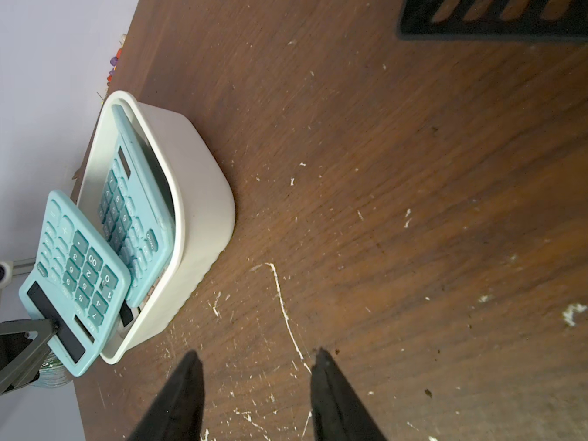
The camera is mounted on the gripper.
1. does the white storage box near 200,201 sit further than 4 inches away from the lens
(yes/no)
Yes.
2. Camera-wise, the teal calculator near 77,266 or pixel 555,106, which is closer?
Pixel 555,106.
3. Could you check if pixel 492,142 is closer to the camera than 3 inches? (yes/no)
No.
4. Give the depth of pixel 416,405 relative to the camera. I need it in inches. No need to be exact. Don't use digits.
Seven inches.
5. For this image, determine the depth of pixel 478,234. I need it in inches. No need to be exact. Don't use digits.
Six inches.
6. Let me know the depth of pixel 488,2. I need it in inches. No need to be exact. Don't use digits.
Five inches.
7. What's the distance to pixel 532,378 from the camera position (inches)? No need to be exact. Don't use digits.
Six inches.
